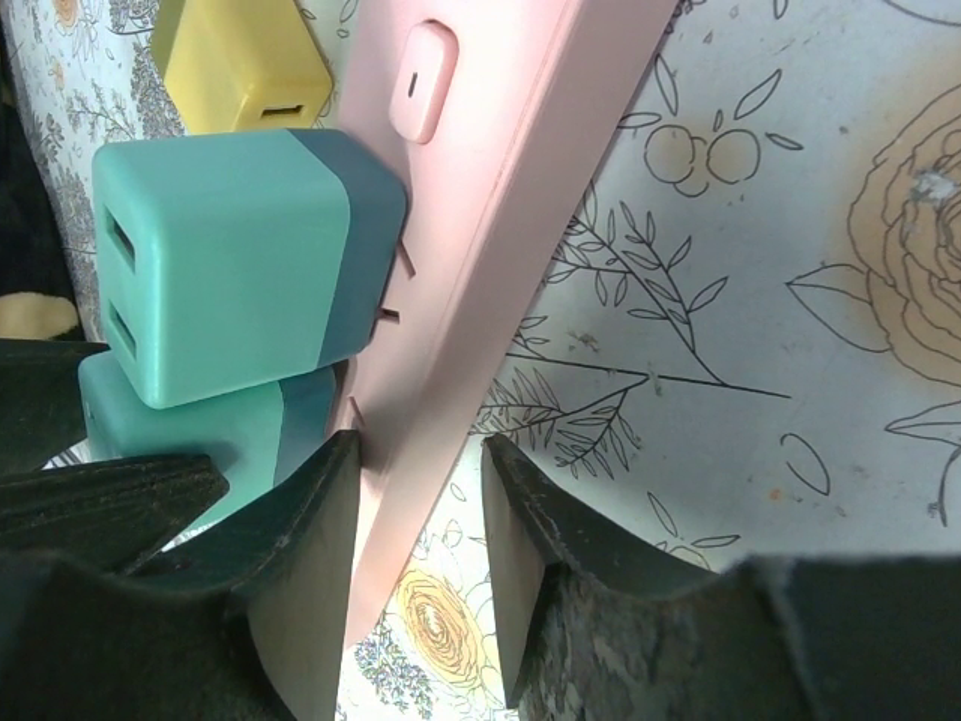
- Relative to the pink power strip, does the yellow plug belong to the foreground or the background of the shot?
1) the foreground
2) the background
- 2
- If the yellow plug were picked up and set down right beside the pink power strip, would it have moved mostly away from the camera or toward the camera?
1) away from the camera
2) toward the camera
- 2
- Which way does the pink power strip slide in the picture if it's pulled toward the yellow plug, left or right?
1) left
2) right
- 1
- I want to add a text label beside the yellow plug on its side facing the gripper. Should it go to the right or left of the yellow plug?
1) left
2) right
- 2
